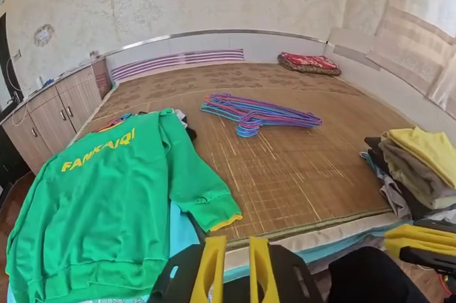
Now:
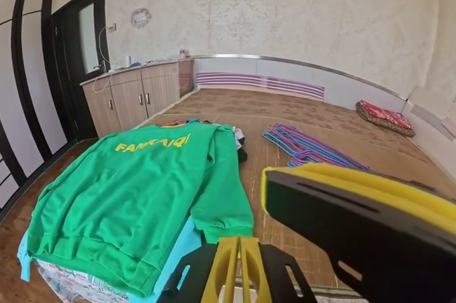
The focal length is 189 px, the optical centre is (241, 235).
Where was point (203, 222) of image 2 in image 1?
[187, 203]
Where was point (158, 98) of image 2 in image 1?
[80, 108]
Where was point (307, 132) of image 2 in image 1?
[241, 95]
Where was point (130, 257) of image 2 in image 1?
[130, 262]
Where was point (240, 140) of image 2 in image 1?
[184, 119]
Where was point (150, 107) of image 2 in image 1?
[74, 119]
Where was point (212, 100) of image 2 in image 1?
[136, 91]
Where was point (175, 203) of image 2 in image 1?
[151, 196]
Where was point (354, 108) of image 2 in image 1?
[276, 62]
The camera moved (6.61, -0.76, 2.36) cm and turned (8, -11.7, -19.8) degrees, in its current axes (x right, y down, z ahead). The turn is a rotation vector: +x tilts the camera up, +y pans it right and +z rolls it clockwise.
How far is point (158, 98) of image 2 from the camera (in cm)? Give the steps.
Same point in image 1: (80, 108)
Lens distortion: too large to triangulate
Depth by eye: about 152.7 cm
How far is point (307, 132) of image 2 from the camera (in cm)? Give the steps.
Same point in image 1: (241, 95)
Lens distortion: too large to triangulate
Depth by eye: about 96.7 cm
